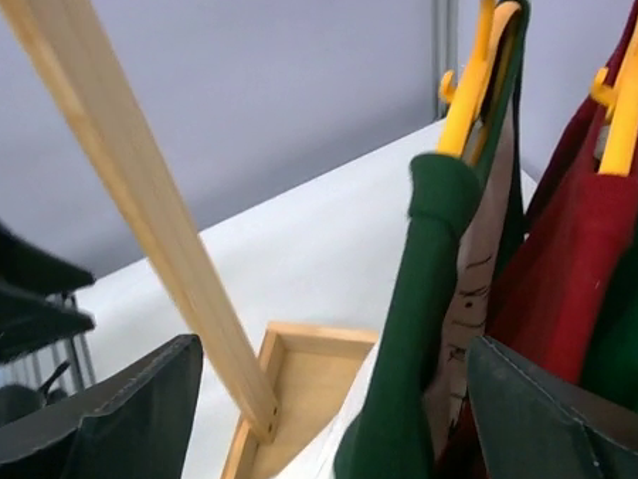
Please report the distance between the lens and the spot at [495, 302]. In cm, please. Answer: about 41 cm
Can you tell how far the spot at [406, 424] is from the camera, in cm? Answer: about 19 cm
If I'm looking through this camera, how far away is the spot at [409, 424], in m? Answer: about 0.19 m
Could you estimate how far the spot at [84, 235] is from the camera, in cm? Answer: about 86 cm
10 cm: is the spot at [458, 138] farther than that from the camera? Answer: yes
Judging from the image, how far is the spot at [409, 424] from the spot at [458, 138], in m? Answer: about 0.11 m
